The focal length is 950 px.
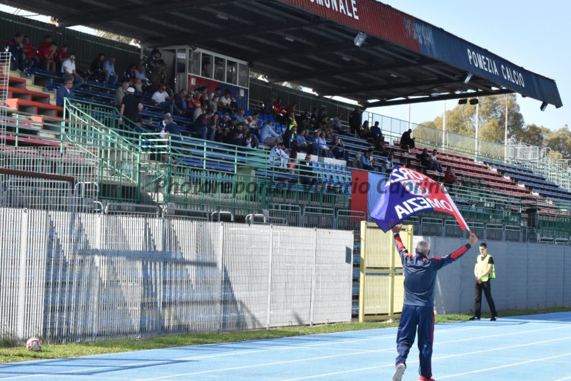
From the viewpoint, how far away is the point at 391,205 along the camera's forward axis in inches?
514

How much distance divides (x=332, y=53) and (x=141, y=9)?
8579mm

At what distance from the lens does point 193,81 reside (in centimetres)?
3164

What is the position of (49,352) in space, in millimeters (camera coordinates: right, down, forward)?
(-3410, 2342, 13791)

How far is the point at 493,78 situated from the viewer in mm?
36270

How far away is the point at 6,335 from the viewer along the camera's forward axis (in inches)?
546

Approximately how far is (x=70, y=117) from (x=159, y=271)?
6.81m

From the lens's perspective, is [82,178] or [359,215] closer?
[82,178]

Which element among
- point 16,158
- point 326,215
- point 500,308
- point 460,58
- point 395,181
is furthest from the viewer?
point 460,58

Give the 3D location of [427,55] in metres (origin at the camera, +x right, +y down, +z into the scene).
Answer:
(4.85, -4.64, 32.45)

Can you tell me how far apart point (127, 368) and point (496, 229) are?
1850cm

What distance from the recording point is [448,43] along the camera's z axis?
34.0 m

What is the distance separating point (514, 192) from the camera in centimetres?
4611

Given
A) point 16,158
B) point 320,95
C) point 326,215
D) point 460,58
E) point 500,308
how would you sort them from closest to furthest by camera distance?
point 16,158
point 326,215
point 500,308
point 460,58
point 320,95

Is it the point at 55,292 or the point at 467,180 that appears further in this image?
the point at 467,180

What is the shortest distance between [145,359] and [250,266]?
4.97 meters

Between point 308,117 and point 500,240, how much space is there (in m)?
9.96

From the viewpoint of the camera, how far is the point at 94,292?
15.2m

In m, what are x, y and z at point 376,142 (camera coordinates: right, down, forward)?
(3.67, -1.93, 38.30)

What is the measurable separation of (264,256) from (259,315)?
1.17 metres

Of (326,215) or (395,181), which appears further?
(326,215)

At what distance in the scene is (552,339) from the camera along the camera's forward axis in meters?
19.5

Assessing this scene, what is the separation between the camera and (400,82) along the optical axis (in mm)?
39674
